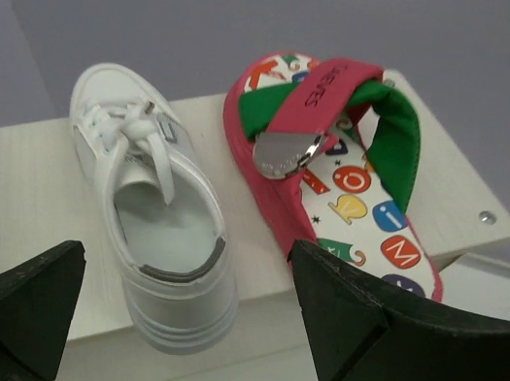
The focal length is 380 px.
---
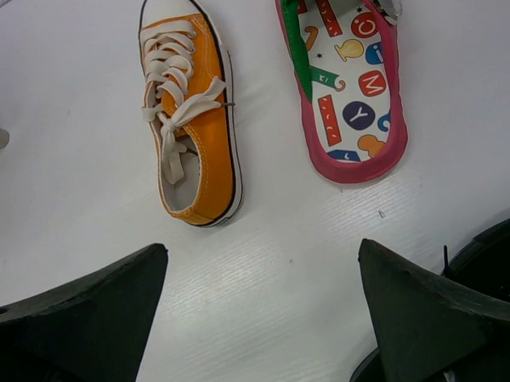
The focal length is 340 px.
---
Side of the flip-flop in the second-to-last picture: right.
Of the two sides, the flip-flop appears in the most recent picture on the right.
